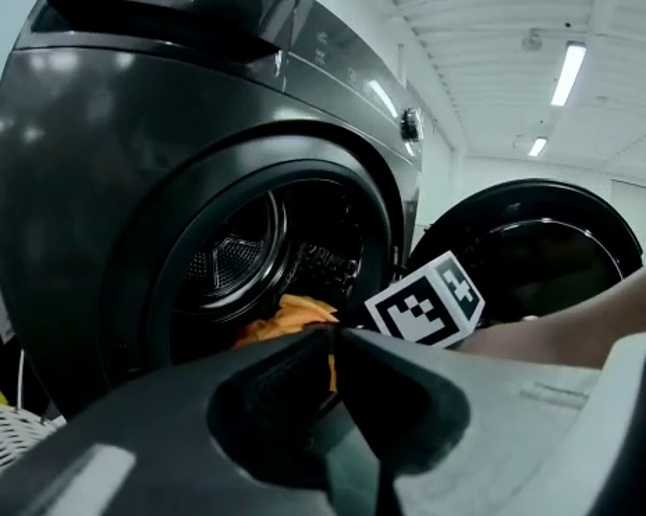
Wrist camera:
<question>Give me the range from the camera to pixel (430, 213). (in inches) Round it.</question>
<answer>about 144 in</answer>
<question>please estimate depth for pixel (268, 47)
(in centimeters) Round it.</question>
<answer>about 11 cm</answer>
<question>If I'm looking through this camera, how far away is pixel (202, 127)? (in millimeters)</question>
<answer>about 109 mm</answer>
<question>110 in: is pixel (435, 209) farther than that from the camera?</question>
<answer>yes</answer>
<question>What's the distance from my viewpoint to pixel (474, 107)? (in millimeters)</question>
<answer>about 2568 mm</answer>
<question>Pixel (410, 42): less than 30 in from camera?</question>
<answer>no</answer>
